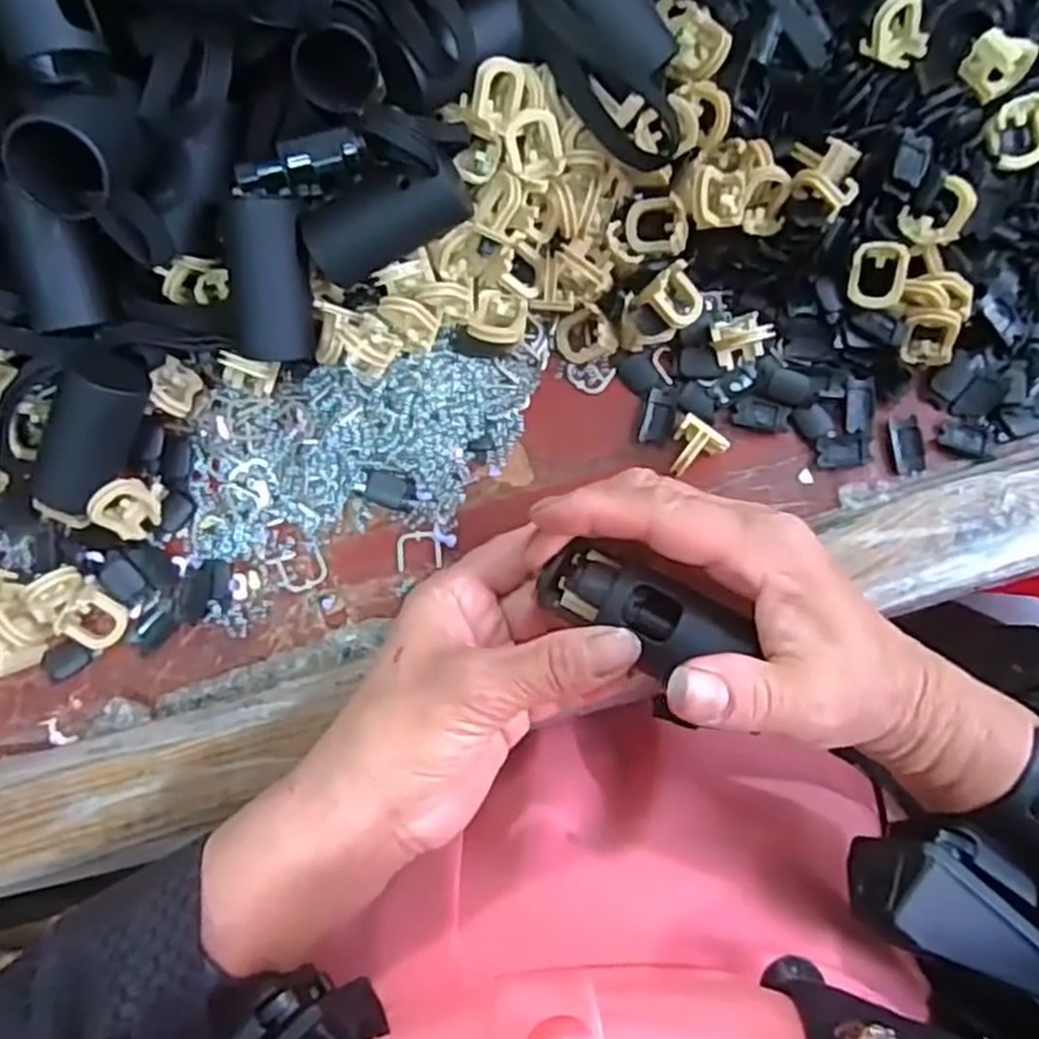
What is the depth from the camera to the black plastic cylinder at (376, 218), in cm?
28.8
